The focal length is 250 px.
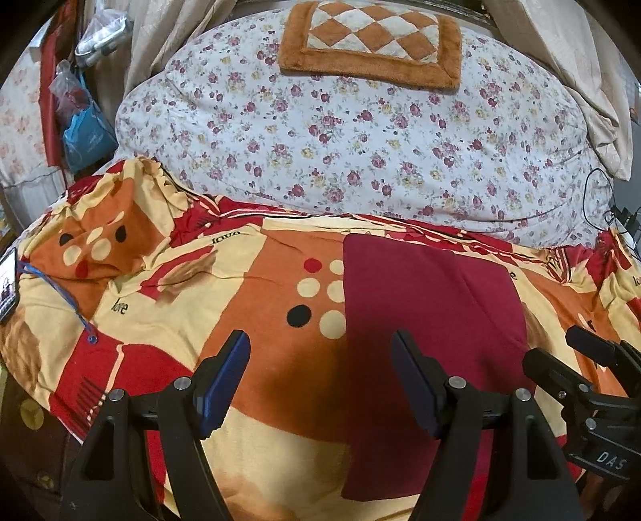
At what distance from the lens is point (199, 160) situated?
0.474m

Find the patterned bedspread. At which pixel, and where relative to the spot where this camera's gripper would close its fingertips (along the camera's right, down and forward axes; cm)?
[248, 321], offset (-7.9, 2.4, 13.1)

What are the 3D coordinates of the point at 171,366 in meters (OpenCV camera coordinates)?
(-0.154, 0.100, 0.206)

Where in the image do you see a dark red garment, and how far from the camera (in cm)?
[433,305], 20.7 cm

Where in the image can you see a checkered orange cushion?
(373, 44)

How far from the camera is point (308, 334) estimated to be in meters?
0.249

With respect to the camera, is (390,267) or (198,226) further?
(198,226)

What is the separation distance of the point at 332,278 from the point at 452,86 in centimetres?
47.4

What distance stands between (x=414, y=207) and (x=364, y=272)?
0.893 feet

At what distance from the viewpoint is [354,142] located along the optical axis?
442 mm

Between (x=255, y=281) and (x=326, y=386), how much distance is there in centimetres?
16.6

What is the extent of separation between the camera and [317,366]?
0.222 metres

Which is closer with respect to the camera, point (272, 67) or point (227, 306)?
point (227, 306)

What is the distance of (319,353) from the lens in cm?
23.3

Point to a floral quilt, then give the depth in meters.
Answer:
(361, 152), 0.442 meters

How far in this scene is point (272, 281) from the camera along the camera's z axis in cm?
31.4

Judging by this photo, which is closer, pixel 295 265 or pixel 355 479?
pixel 355 479

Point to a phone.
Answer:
(8, 285)

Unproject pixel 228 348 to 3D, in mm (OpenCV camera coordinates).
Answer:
(-38, 33, 94)

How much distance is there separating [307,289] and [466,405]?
0.255 metres

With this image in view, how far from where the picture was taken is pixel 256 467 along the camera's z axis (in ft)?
0.497

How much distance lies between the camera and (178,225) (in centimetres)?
43.6
